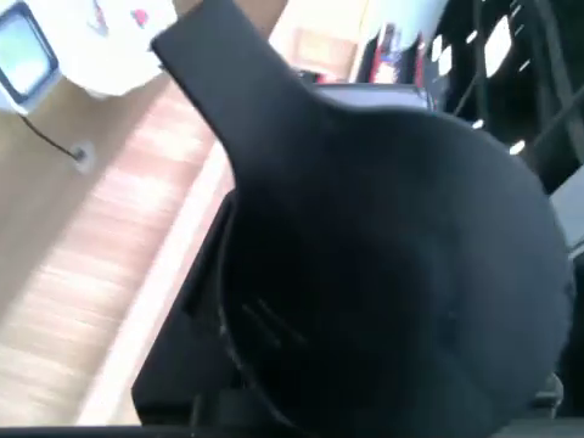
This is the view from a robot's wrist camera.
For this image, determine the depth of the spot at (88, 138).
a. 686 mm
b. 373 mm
a.
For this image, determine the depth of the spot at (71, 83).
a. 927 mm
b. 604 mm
b.
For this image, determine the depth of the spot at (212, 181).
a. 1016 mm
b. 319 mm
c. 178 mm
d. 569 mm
d.
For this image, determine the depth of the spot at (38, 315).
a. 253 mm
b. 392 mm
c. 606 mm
c.
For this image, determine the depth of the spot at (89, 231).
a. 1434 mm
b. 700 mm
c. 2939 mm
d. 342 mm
b.
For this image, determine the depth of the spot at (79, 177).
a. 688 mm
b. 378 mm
a.
